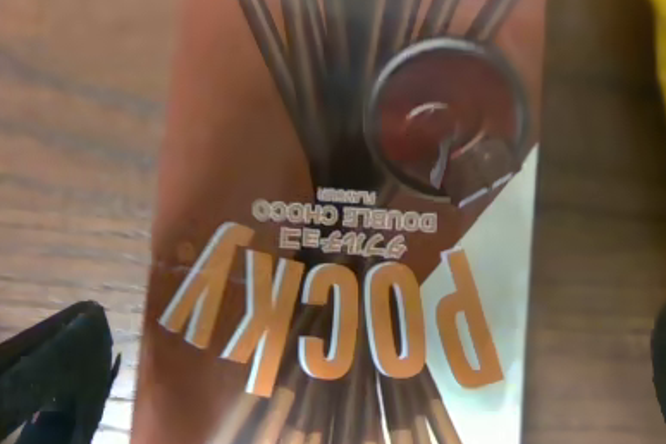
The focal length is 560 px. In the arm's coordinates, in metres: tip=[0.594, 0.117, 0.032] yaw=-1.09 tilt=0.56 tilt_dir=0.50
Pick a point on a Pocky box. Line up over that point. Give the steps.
Pocky box: pixel (363, 179)
Where the gripper would land: (373, 333)
Error right in the image ≈ -0.002 m
Error up in the image ≈ 0.028 m
Image right, in the arm's axes = (cos(yaw), sin(yaw)) = (cos(-1.09), sin(-1.09)) = (0.462, -0.887)
Image up, in the arm's axes = (-sin(yaw), cos(yaw)) = (0.887, 0.462)
Move = error right × image right + error up × image up = -0.002 × (0.462, -0.887) + 0.028 × (0.887, 0.462) = (0.024, 0.015) m
Target = tip + move = (0.594, 0.117) + (0.024, 0.015) = (0.618, 0.132) m
Length of the move = √(0.024² + 0.015²) = 0.028 m
Already lined up (within 0.02 m)? 0.028 ≥ 0.02, so no
